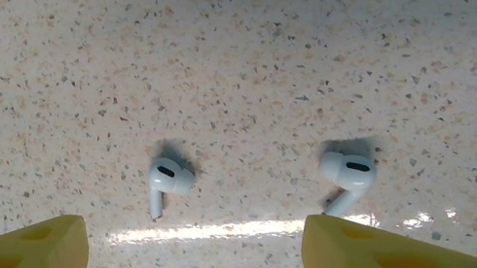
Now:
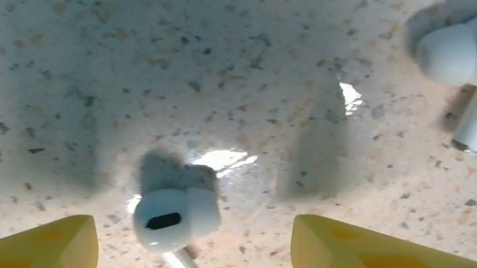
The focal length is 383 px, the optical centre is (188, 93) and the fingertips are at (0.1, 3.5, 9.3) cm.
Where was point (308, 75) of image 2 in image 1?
[267, 145]
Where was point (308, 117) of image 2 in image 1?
[259, 167]
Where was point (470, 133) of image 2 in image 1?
[331, 211]
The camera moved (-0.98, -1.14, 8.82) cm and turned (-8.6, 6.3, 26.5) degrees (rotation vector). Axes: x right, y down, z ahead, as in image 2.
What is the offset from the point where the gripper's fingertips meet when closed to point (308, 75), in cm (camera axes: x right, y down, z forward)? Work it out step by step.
Match in image 1: (267, 145)
Lens distortion: small
Without the rotation = (267, 145) rotated by (8.6, -6.3, -26.5) degrees = (227, 58)
Disparity in x = 227 - 308 = -81 px
Pixels from centre = 227 - 188 = 39 px
Depth = (focal length * move right - pixels from centre * move ahead) / disparity = (383 * (-0.98) - 39 * 8.82) / (-81) = (-375.34 - 343.98) / (-81) = -719.32 / (-81) = 8.9 cm
Right of the camera = (x - centre x) * depth / focal length = (308 - 188) * 8.9 / 383 = 2.8 cm
Down from the camera = (y - centre y) * depth / focal length = (75 - 93) * 8.9 / 383 = -0.4 cm
From the fingertips = (right, down, depth) - fingertips = (2.8, -0.4, 8.9) - (0.1, 3.5, 9.3) = (2.7, -3.9, -0.4) cm
Is that point where the fingertips would close? no
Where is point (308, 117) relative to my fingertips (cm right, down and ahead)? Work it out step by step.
Match in image 1: (259, 167)
Lens distortion: small
Without the rotation = (259, 167) rotated by (8.6, -6.3, -26.5) degrees = (229, 81)
Disparity in x = 229 - 308 = -79 px
Pixels from centre = 229 - 188 = 41 px
Depth = (focal length * move right - pixels from centre * move ahead) / disparity = (383 * (-0.98) - 41 * 8.82) / (-79) = (-375.34 - 361.62) / (-79) = -736.96 / (-79) = 9.3 cm
Right of the camera = (x - centre x) * depth / focal length = (308 - 188) * 9.3 / 383 = 2.9 cm
Down from the camera = (y - centre y) * depth / focal length = (117 - 93) * 9.3 / 383 = 0.6 cm
From the fingertips = (right, down, depth) - fingertips = (2.9, 0.6, 9.3) - (0.1, 3.5, 9.3) = (2.8, -2.9, 0.0) cm
Is that point where the fingertips would close? no
